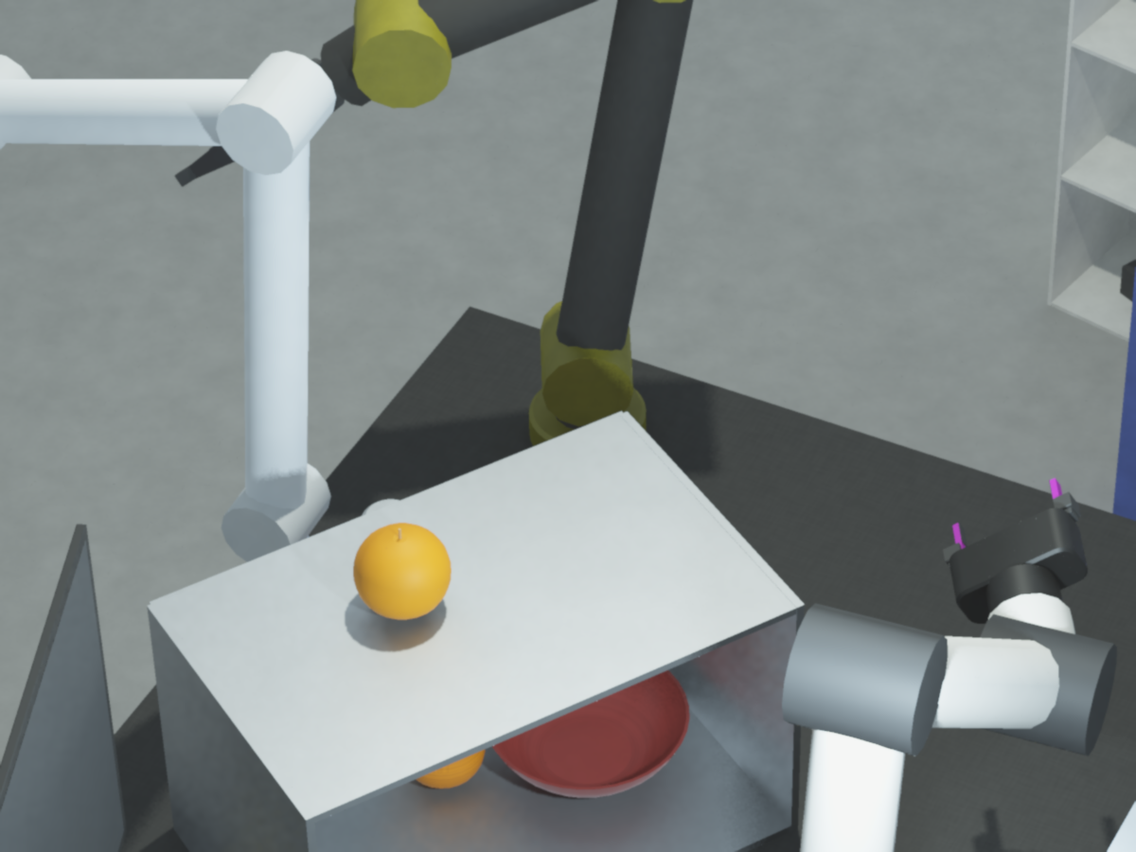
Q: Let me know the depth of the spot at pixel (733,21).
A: Approximately 19.2 feet
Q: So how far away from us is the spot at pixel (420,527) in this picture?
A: Approximately 11.4 feet
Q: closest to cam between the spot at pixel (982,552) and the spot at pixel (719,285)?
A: The spot at pixel (982,552)
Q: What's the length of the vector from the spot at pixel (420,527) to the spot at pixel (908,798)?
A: Approximately 1.8 feet
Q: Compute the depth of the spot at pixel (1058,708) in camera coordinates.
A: Approximately 11.0 feet
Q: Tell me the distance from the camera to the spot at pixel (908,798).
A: Approximately 12.2 feet
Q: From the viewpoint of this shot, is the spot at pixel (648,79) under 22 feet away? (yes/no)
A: Yes
